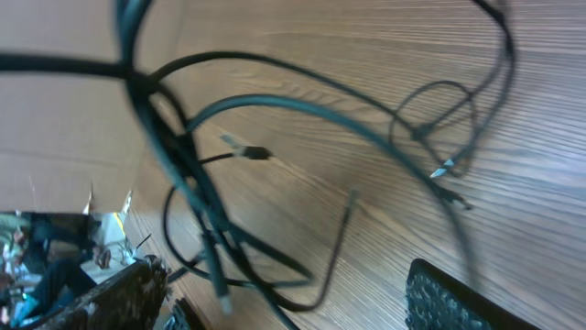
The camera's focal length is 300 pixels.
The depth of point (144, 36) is 78 cm.
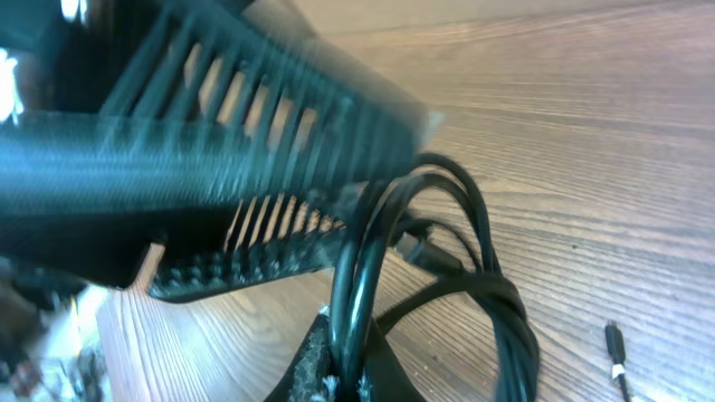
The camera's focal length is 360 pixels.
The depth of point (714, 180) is 28 cm.
